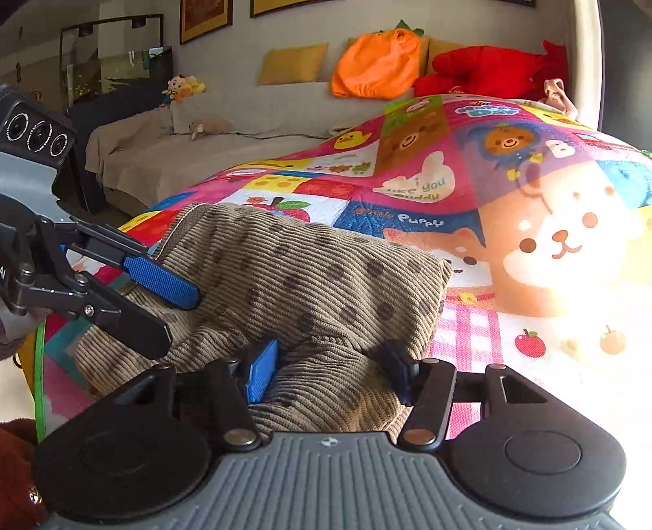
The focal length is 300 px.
farther of the surface at [261, 150] and the surface at [248, 222]: the surface at [261, 150]
farther of the surface at [100, 204] and the surface at [488, 87]: the surface at [100, 204]
farther of the surface at [543, 313] and the surface at [167, 135]: the surface at [167, 135]
camera-to-surface at [571, 259] distance: 25.5 centimetres
line length the surface at [100, 204] to the surface at [248, 222]: 231.5 centimetres
